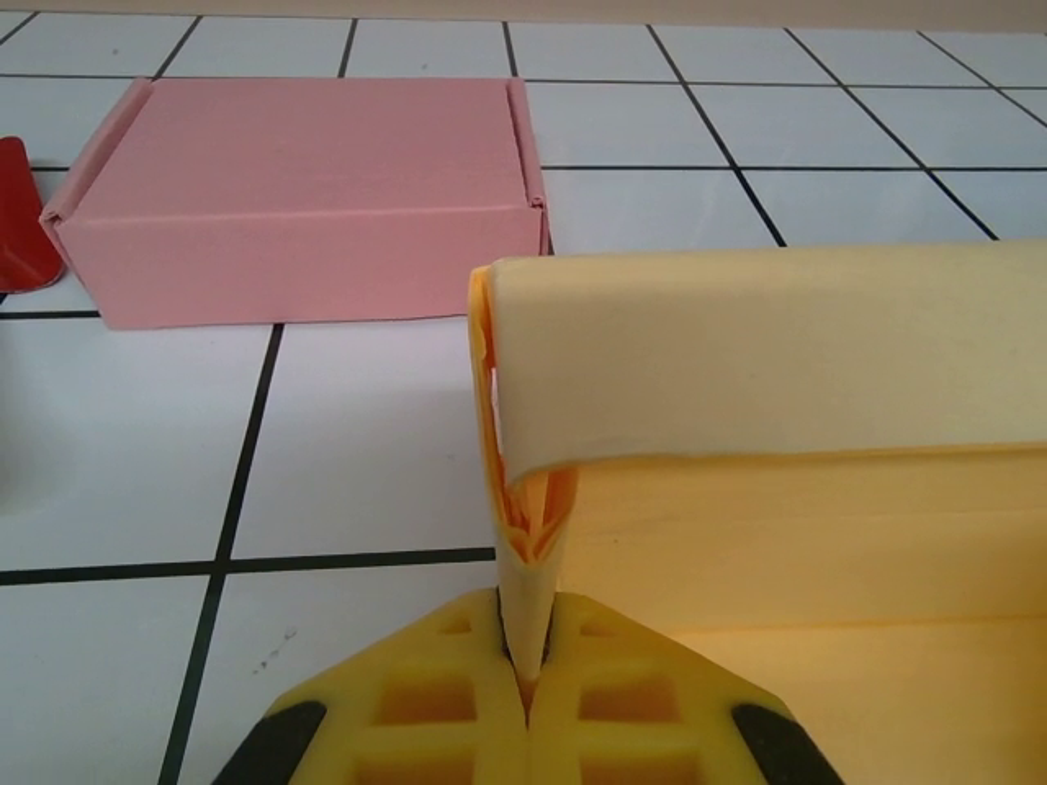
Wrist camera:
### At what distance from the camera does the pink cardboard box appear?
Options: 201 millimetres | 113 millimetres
201 millimetres

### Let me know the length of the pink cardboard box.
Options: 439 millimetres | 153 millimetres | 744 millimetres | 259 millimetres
153 millimetres

